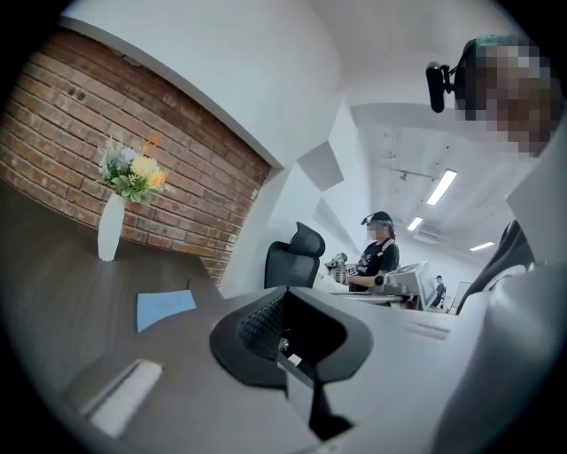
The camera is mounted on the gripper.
(1) Pixel (x=208, y=286) and pixel (x=336, y=188): distance (meters)? Roughly is fine.
Solution: 1.32
(2) Need to know the nearer one: the office chair at pixel (x=295, y=255) or pixel (x=189, y=301).
Solution: pixel (x=189, y=301)
(3) How far off is pixel (x=183, y=159) from whoever took this picture (meters)? Roughly is fine.
Solution: 0.48
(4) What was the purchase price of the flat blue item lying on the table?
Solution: The photo cannot tell.
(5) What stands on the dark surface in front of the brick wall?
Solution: A pale vase holding a bouquet of flowers stands there.
(6) I'd like the distance from the camera to pixel (x=336, y=188). (Unit: meters) Roughly is fine.
Solution: 1.29
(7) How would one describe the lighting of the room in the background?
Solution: Bright, with white ceiling lights.
